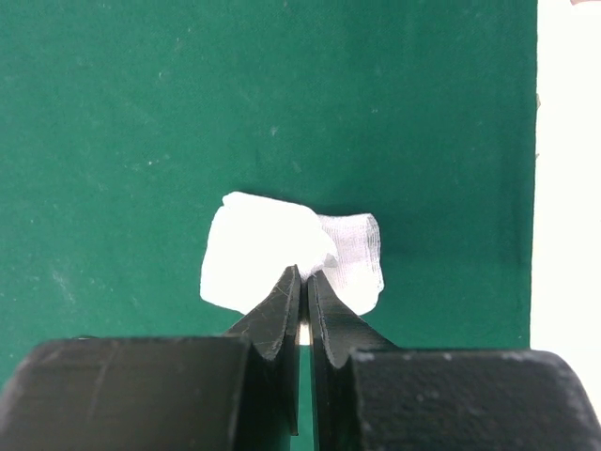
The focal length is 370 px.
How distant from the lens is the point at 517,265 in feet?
0.50

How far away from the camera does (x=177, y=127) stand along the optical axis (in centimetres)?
15.0

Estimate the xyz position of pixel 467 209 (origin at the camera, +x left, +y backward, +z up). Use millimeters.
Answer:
(-63, -146, 9)

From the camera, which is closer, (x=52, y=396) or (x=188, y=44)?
(x=52, y=396)

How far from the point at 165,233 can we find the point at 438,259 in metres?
0.12

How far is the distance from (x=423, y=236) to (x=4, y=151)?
0.628 ft

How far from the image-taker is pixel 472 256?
154mm

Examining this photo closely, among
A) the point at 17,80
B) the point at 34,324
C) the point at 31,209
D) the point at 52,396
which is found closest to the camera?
the point at 52,396

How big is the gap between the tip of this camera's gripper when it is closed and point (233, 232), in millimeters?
38

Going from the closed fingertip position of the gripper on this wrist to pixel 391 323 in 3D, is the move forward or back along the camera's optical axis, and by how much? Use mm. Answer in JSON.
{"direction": "forward", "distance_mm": 24}

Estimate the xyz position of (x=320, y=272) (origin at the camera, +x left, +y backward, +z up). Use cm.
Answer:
(-0.5, -13.9, -1.5)

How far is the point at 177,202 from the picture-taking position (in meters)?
0.17

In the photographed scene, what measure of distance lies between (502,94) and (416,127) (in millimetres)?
30

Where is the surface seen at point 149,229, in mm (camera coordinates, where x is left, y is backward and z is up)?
(74, -173, 1)

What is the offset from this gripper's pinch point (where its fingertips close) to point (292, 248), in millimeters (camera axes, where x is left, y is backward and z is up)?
(5, -3, 11)

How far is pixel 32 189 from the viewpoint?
6.83 inches

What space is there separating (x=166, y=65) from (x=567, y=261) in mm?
177

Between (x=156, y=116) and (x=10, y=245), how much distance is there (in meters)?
0.12

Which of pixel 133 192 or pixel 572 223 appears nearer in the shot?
pixel 572 223

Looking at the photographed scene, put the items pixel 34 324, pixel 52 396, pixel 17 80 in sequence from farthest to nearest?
pixel 34 324
pixel 17 80
pixel 52 396

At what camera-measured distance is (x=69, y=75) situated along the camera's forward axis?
5.83 inches

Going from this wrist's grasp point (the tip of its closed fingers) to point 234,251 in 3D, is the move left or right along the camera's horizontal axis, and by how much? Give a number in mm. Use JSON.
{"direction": "left", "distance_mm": 32}

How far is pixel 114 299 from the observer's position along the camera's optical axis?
194 millimetres

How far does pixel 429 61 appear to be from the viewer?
126 mm

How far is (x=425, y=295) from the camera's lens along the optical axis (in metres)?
0.16

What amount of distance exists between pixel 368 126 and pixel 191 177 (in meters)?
0.08
